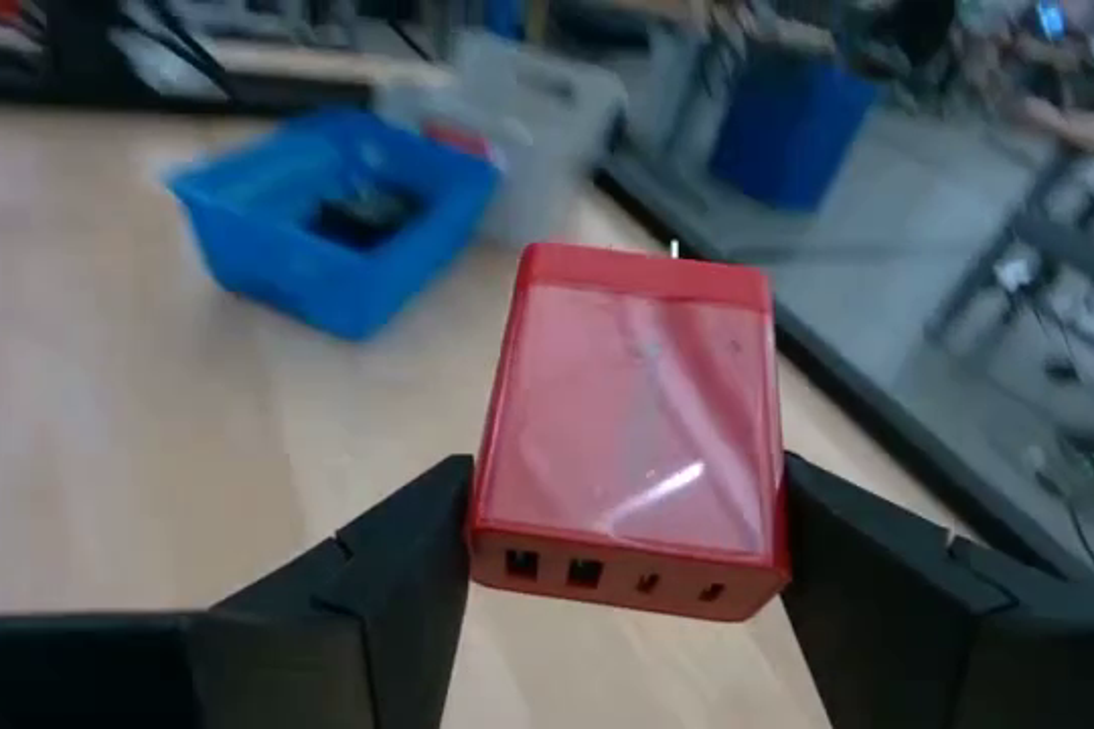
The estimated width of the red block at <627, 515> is 0.044 meters.
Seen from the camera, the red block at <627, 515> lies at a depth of 0.089 meters.
